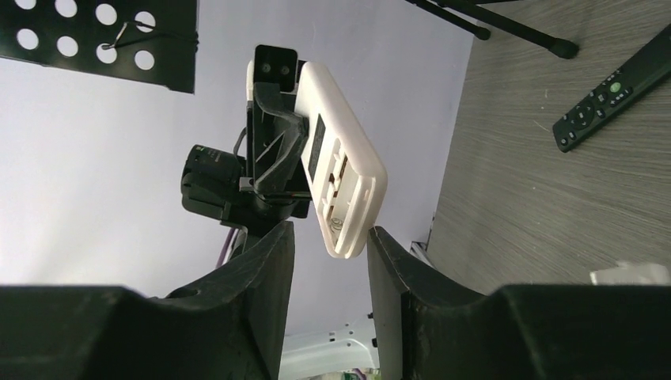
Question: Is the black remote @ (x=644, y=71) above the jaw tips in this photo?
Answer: yes

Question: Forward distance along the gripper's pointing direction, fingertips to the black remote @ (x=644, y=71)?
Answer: 185 mm

